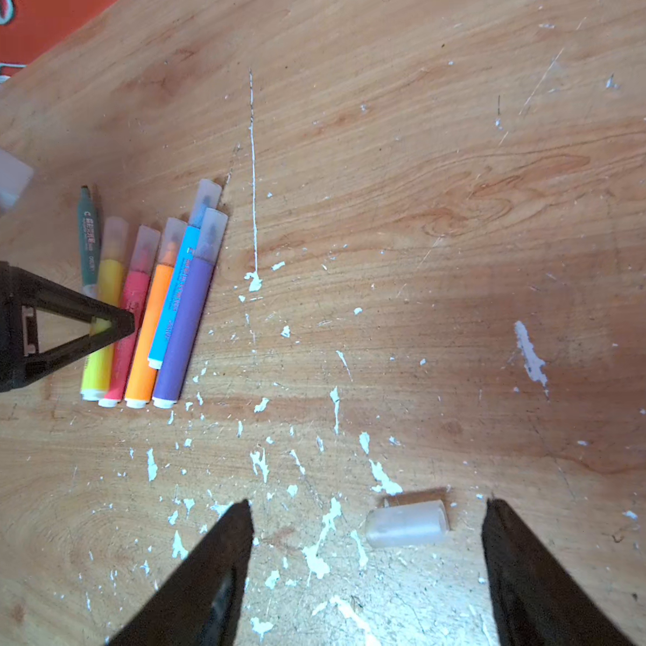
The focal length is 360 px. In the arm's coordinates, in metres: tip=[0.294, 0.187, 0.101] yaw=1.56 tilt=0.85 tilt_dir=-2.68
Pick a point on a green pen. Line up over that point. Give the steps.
Green pen: pixel (87, 211)
Where the gripper would land: (449, 474)
Offset right in the picture ≈ -0.328 m
Offset up in the picture ≈ 0.200 m
Picture right, in the arm's axes = (cos(yaw), sin(yaw)) = (cos(1.56), sin(1.56)) = (0.011, 1.000)
Picture up, in the arm's axes = (-sin(yaw), cos(yaw)) = (-1.000, 0.011)
Move = offset right × picture right + offset up × picture up = -0.328 × (0.011, 1.000) + 0.200 × (-1.000, 0.011) = (-0.204, -0.326) m
Target = tip + move = (0.294, 0.187) + (-0.204, -0.326) = (0.090, -0.139) m
Length of the move = √((-0.204)² + (-0.326)²) = 0.385 m
Lined up before moving (within 0.02 m)? 0.385 ≥ 0.02, so no
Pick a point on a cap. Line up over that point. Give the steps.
Cap: pixel (141, 263)
Where the gripper would land: (449, 474)
Offset right in the picture ≈ -0.234 m
Offset up in the picture ≈ 0.135 m
Picture right, in the arm's axes = (cos(yaw), sin(yaw)) = (cos(1.56), sin(1.56)) = (0.011, 1.000)
Picture up, in the arm's axes = (-sin(yaw), cos(yaw)) = (-1.000, 0.011)
Move = offset right × picture right + offset up × picture up = -0.234 × (0.011, 1.000) + 0.135 × (-1.000, 0.011) = (-0.138, -0.233) m
Target = tip + move = (0.294, 0.187) + (-0.138, -0.233) = (0.156, -0.046) m
Length of the move = √((-0.138)² + (-0.233)²) = 0.271 m
Lined up before moving (within 0.02 m)? 0.271 ≥ 0.02, so no
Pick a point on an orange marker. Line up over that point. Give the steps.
Orange marker: pixel (141, 375)
Where the gripper would land: (449, 474)
Offset right in the picture ≈ -0.213 m
Offset up in the picture ≈ 0.051 m
Picture right, in the arm's axes = (cos(yaw), sin(yaw)) = (cos(1.56), sin(1.56)) = (0.011, 1.000)
Picture up, in the arm's axes = (-sin(yaw), cos(yaw)) = (-1.000, 0.011)
Move = offset right × picture right + offset up × picture up = -0.213 × (0.011, 1.000) + 0.051 × (-1.000, 0.011) = (-0.053, -0.212) m
Target = tip + move = (0.294, 0.187) + (-0.053, -0.212) = (0.241, -0.025) m
Length of the move = √((-0.053)² + (-0.212)²) = 0.219 m
Lined up before moving (within 0.02 m)? 0.219 ≥ 0.02, so no
